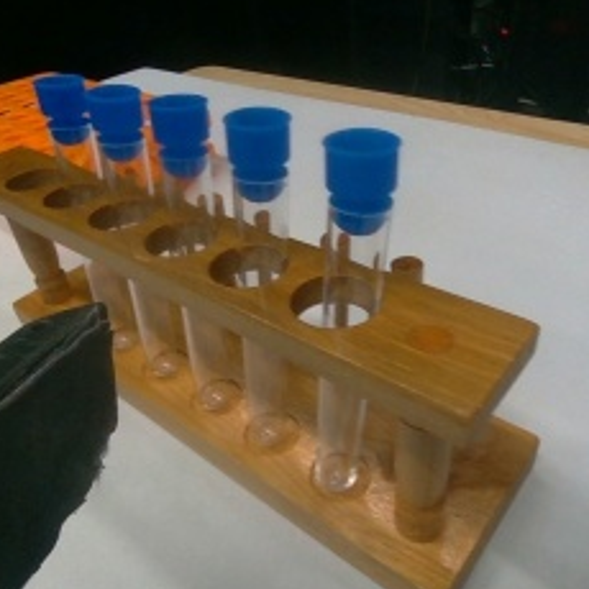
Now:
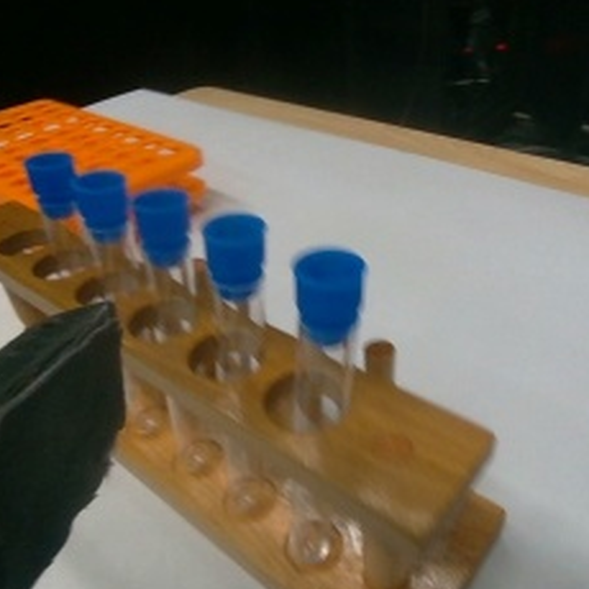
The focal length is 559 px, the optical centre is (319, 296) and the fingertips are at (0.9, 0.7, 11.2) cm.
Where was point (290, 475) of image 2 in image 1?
[320, 372]
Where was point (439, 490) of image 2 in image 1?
[483, 374]
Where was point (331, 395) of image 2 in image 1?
[360, 302]
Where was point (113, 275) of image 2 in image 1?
[128, 202]
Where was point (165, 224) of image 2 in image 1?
[185, 125]
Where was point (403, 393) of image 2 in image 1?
[438, 291]
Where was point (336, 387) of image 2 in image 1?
[367, 290]
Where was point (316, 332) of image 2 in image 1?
[348, 212]
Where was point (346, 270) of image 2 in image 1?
[382, 143]
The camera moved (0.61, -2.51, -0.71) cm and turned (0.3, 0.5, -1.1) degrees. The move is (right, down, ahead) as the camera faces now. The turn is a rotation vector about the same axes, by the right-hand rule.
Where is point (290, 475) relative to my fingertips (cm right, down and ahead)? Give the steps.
Match in image 1: (320, 372)
Lens distortion: small
Corrected for the turn = (320, 372) rotated by (-0.3, -0.5, 1.1) degrees = (314, 375)
Disparity in y = 375 − 475 = -100 px
Pixels from centre = 375 − 296 = 79 px
Depth = (focal length × move down − pixels from centre × move ahead) / disparity = (559 × (-2.51) − 79 × (-0.71)) / (-100) = (-1403.09 − (-56.09)) / (-100) = -1347 / (-100) = 13.5 cm
Right of the camera = (x − centre x) × depth / focal length = (290 − 319) × 13.5 / 559 = -0.7 cm
Down from the camera = (y − centre y) × depth / focal length = (475 − 296) × 13.5 / 559 = 4.3 cm
From the fingertips = (right, down, depth) − fingertips = (-0.7, 4.3, 13.5) − (0.9, 0.7, 11.2) = (-1.6, 3.6, 2.3) cm
Between the fingers? no
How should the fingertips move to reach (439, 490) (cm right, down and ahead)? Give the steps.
Match in image 1: (483, 374)
Lens distortion: small
Corrected for the turn = (483, 374) rotated by (-0.3, -0.5, 1.1) degrees = (476, 380)
Disparity in y = 380 − 490 = -110 px
Pixels from centre = 380 − 296 = 84 px
Depth = (focal length × move down − pixels from centre × move ahead) / disparity = (559 × (-2.51) − 84 × (-0.71)) / (-110) = (-1403.09 − (-59.64)) / (-110) = -1343.45 / (-110) = 12.2 cm
Right of the camera = (x − centre x) × depth / focal length = (439 − 319) × 12.2 / 559 = 2.6 cm
Down from the camera = (y − centre y) × depth / focal length = (490 − 296) × 12.2 / 559 = 4.2 cm
From the fingertips = (right, down, depth) − fingertips = (2.6, 4.2, 12.2) − (0.9, 0.7, 11.2) = (1.7, 3.5, 1.0) cm
Between the fingers? no
